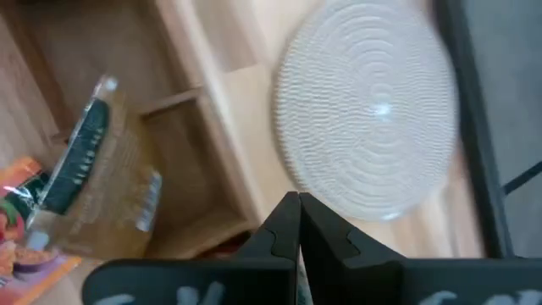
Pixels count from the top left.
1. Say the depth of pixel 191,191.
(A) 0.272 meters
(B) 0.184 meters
B
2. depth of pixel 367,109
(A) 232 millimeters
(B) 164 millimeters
A
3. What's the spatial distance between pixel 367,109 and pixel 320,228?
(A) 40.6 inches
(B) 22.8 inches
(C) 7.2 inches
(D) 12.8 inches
C
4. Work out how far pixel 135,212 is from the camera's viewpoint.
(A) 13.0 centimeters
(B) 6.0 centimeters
A
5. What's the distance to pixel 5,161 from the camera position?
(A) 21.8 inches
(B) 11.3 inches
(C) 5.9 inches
C
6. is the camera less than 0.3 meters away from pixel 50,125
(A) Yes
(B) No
A
